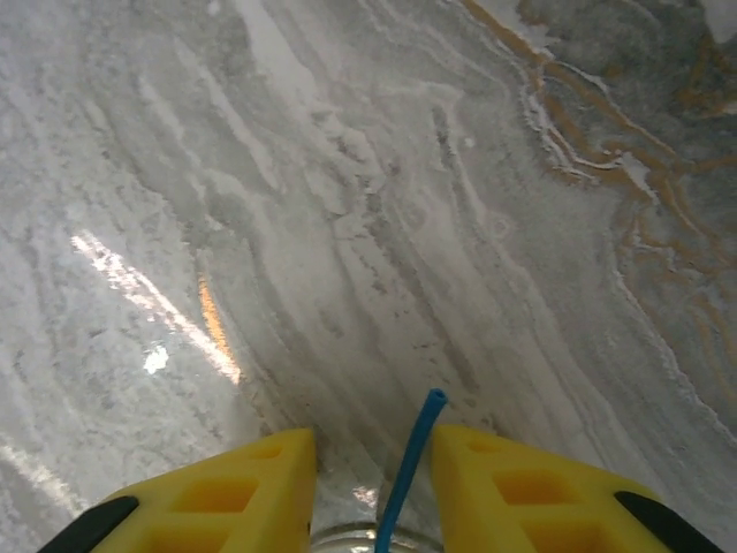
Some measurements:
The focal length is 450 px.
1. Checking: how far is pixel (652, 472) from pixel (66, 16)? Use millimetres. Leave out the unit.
146
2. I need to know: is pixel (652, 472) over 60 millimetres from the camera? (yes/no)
Yes
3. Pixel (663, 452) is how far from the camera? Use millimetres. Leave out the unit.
92
